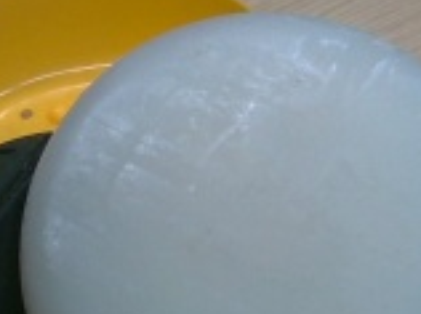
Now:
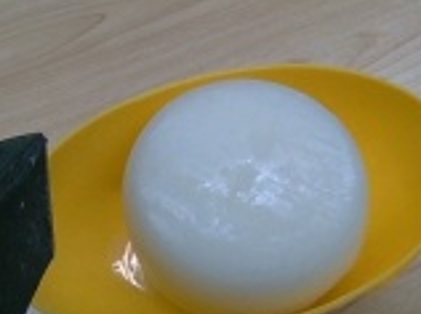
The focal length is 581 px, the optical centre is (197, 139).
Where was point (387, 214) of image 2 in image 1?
hidden
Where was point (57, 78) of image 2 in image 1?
out of view
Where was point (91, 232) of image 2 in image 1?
out of view
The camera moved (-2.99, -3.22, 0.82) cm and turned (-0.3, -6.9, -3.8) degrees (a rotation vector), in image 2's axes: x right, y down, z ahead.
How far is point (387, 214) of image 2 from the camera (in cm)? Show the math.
Same point in image 1: hidden, so can't triangulate
Depth by eye ≈ 16.5 cm
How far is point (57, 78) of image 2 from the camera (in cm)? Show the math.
Same point in image 1: out of view, so can't triangulate
Depth by eye ≈ 24.4 cm
